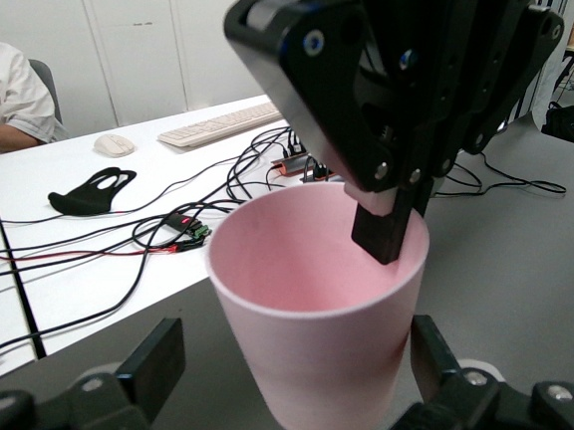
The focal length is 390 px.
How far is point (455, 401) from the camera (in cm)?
9.4
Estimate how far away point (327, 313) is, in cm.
11.5
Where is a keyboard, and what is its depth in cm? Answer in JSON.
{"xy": [211, 130], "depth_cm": 100.7}
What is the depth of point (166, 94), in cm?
217.8
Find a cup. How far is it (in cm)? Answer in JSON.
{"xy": [320, 315], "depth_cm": 11.4}
